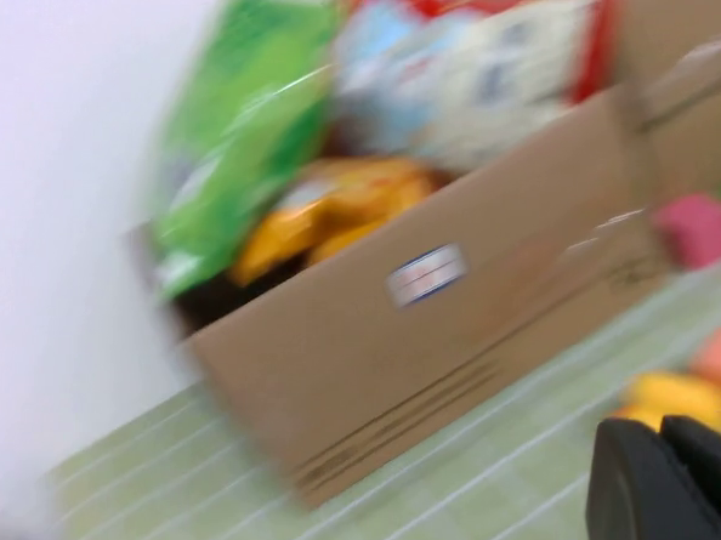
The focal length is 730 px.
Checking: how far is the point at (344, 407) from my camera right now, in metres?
0.446 metres
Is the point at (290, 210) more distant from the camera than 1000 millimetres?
nope
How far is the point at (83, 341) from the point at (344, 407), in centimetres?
27.8 centimetres
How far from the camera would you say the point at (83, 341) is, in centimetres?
61.3 centimetres
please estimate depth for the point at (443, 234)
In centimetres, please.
41.7 centimetres
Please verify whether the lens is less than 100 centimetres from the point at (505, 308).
yep
